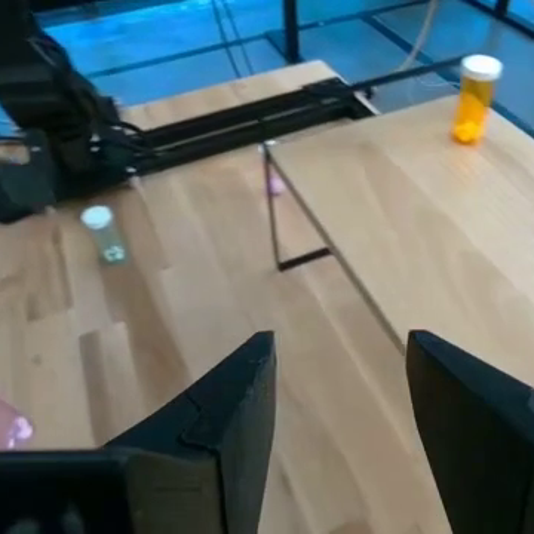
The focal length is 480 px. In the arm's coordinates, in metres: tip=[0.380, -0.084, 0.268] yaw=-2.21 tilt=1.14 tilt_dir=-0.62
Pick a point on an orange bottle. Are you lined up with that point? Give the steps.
Orange bottle: pixel (479, 66)
Where the gripper would land if it went straight down: (345, 528)
Offset right in the picture ~ 0.112 m
Offset up in the picture ~ 0.277 m
Picture right, in the arm's axes = (cos(yaw), sin(yaw)) = (cos(-2.21), sin(-2.21)) = (-0.597, -0.803)
Picture up, in the arm's axes = (-sin(yaw), cos(yaw)) = (0.803, -0.597)
Move = offset right * picture right + offset up * picture up = 0.112 * (-0.597, -0.803) + 0.277 * (0.803, -0.597) = (0.156, -0.255) m
Goal = tip + move = (0.380, -0.084) + (0.156, -0.255) = (0.536, -0.339) m
Distance to move = sqrt(0.156**2 + (-0.255)**2) = 0.299 m
Lined up (within 0.02 m)? 0.299 >= 0.02, so no
